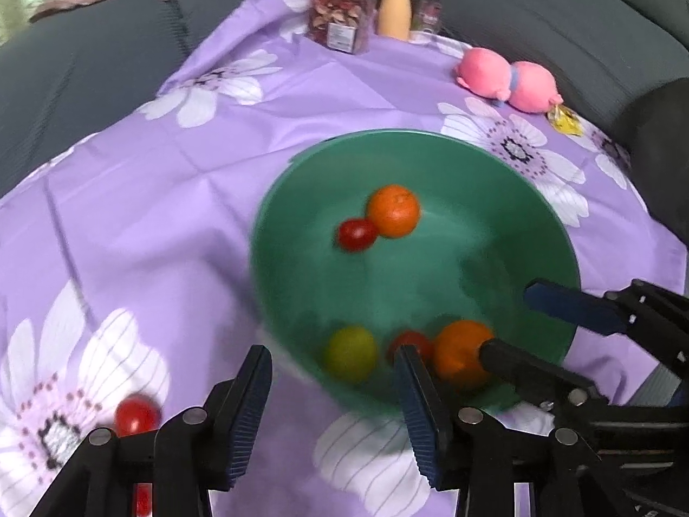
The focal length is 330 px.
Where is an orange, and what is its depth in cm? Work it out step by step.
Pixel: (394, 211)
Edges: (378, 189), (410, 232)
Span in pixels = √((410 - 378)² + (232 - 189)²) = 54 px
True span ≈ 4.2 cm
Distance from the camera = focal length · true span / span in pixels = 330 · 4.2 / 54 = 25.7 cm
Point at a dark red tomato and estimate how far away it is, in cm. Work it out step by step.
Pixel: (358, 233)
Edges: (336, 235), (377, 235)
Span in pixels = 377 - 336 = 41 px
True span ≈ 3.2 cm
Distance from the camera = focal length · true span / span in pixels = 330 · 3.2 / 41 = 25.8 cm
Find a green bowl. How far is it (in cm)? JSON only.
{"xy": [487, 233], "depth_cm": 25.9}
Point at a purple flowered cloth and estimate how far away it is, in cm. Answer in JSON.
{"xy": [102, 282], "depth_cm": 22.6}
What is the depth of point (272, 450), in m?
0.176
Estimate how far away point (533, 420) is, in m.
0.178
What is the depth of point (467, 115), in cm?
37.4
